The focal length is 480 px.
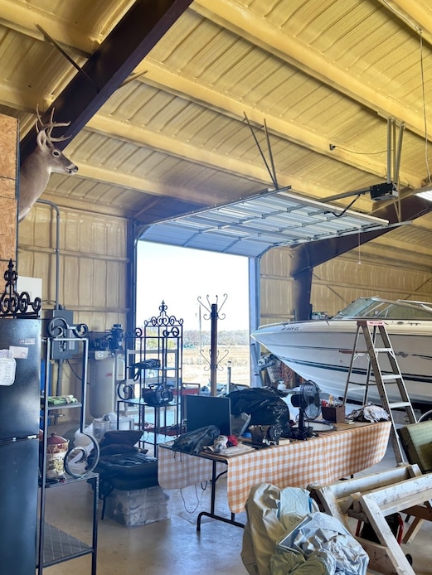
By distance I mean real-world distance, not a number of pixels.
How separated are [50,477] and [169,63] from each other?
4.19m

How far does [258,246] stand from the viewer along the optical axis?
884cm

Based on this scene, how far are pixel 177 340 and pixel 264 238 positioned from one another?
11.2ft

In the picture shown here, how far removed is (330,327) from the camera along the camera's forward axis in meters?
5.91

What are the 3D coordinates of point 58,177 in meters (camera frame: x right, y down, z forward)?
(-2.12, -1.48, 6.53)

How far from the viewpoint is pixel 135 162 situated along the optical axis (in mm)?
6492

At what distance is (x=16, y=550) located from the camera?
2.11m

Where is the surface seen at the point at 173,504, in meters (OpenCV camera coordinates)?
(-0.38, 1.96, 4.32)

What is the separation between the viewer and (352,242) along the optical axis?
30.6ft

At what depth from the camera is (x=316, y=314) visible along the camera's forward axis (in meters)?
9.69

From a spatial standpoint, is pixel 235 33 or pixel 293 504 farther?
pixel 235 33

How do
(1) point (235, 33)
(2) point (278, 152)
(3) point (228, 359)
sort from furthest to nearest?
(3) point (228, 359) > (2) point (278, 152) > (1) point (235, 33)

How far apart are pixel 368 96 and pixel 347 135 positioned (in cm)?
90

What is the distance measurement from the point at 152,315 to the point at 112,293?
2.81 ft

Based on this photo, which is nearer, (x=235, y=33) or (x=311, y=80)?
(x=235, y=33)

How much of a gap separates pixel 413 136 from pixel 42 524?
7.31 metres

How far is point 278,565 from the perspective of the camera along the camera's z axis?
7.22 ft

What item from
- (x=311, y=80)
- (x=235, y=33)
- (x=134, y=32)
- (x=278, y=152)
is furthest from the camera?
(x=278, y=152)

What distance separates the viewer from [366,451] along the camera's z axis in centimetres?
391

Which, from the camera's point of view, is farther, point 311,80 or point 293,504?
point 311,80

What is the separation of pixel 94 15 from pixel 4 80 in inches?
42.6

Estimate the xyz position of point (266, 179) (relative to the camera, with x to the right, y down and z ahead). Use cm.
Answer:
(76, -162, 725)

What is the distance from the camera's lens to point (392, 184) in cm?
559
